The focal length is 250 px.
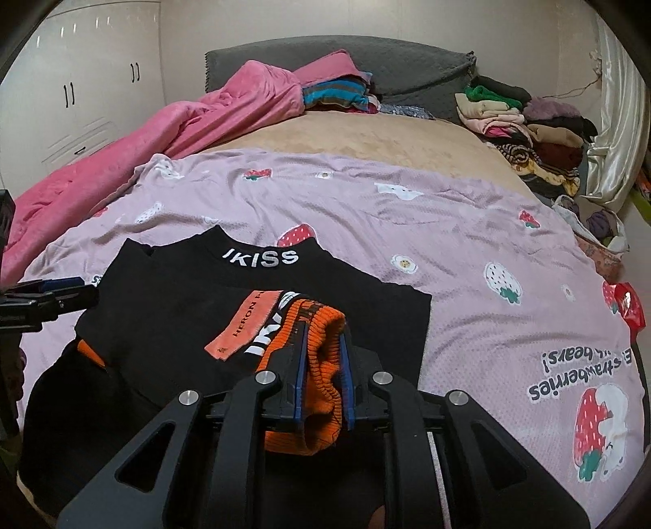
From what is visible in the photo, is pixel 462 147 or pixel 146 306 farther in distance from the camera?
pixel 462 147

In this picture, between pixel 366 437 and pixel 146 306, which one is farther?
pixel 146 306

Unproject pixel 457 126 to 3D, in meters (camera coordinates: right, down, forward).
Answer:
(0.847, -0.892, 1.227)

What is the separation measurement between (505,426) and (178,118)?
111.2 centimetres

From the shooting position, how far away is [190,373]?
0.170 m

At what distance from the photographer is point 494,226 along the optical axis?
1.195ft

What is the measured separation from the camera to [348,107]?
1280 mm

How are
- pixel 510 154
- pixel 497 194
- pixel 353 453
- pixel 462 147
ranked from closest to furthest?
pixel 353 453 < pixel 497 194 < pixel 462 147 < pixel 510 154

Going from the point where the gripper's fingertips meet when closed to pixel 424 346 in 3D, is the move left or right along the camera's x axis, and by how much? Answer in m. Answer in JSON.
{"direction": "right", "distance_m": 0.086}

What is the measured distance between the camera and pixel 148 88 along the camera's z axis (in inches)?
61.09

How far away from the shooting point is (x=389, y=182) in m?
0.465

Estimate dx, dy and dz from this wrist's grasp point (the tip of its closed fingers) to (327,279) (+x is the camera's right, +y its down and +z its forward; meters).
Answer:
(0.003, -0.024, 0.130)

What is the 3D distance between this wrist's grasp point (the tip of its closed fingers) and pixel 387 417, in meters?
0.071

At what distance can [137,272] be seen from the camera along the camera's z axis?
25.3 centimetres

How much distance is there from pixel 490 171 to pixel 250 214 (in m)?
0.755

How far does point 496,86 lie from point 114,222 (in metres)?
1.868

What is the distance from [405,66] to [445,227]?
66.85 inches

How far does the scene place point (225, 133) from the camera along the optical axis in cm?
80.0

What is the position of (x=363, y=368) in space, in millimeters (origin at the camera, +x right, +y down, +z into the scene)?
(14, 35, 81)

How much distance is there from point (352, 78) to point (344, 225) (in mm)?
1401

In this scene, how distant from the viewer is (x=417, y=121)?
3.931 ft

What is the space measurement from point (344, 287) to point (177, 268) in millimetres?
199

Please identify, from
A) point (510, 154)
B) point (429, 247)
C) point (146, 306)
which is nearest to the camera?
point (146, 306)

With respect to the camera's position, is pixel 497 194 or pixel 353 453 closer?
pixel 353 453

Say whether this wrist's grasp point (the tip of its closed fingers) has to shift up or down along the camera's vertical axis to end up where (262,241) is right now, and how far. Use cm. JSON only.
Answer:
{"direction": "up", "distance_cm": 7.0}

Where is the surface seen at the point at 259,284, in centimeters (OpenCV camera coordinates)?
(-6.8, 1.8, 25.5)

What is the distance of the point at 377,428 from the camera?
0.061m
